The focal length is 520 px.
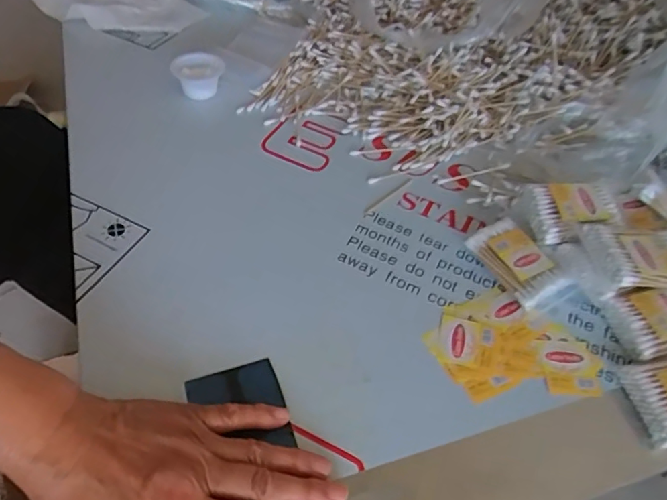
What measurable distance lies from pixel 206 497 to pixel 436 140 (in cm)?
38.2

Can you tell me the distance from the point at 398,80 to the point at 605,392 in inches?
14.09

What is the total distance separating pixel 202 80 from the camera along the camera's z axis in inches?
20.33

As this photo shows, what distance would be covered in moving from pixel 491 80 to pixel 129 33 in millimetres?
418

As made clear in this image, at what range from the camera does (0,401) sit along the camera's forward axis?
248mm

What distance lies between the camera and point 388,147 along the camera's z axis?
0.519m

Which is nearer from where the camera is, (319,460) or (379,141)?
(319,460)

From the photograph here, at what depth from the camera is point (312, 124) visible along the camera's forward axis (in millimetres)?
535

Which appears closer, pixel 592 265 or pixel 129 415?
pixel 129 415

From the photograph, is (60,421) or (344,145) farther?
(344,145)

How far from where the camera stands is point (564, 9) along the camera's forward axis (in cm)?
61.6

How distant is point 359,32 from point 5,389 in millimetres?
532

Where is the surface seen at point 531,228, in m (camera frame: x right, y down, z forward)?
(0.167, -0.018, 0.440)

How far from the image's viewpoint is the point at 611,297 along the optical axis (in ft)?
1.338

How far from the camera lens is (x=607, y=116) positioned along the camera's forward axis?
0.534 meters

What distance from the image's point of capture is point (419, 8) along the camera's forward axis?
2.078 ft

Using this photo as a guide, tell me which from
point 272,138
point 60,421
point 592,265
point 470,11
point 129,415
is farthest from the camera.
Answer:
point 470,11

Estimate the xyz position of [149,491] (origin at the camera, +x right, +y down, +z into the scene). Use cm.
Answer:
(-9.4, 12.4, 26.2)

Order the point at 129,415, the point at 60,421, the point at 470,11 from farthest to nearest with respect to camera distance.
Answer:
1. the point at 470,11
2. the point at 129,415
3. the point at 60,421

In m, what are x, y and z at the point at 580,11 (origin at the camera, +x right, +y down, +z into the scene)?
(0.286, -0.278, 0.608)

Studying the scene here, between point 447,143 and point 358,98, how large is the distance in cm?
11.3

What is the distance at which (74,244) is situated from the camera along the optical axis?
407 mm

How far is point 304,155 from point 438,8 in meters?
0.274
